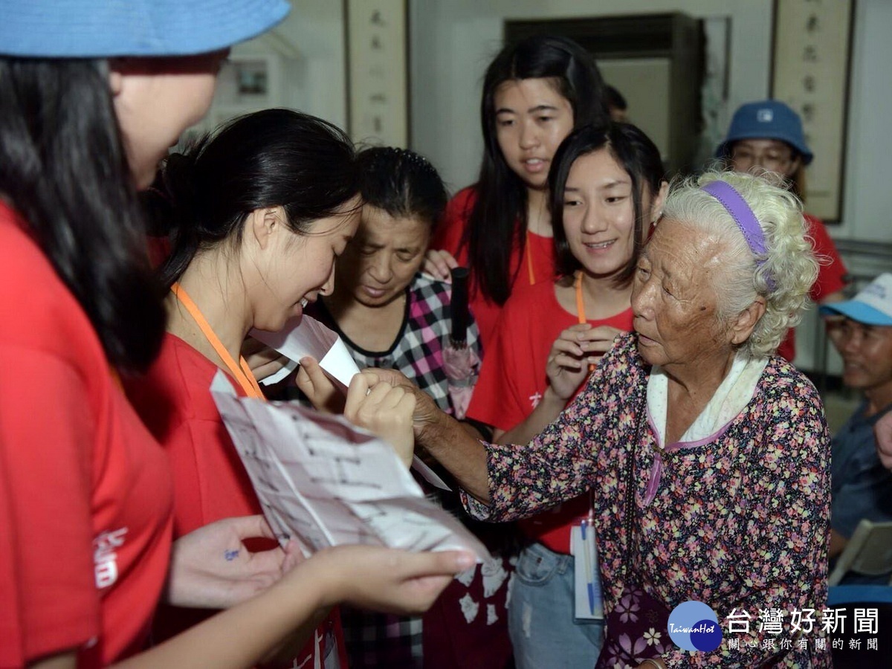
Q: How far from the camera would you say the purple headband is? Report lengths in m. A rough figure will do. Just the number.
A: 1.8
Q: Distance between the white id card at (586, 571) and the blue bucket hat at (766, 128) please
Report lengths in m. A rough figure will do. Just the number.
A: 1.5
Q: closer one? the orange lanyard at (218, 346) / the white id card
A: orange lanyard
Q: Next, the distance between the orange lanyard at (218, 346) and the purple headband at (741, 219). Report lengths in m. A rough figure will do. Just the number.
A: 0.7
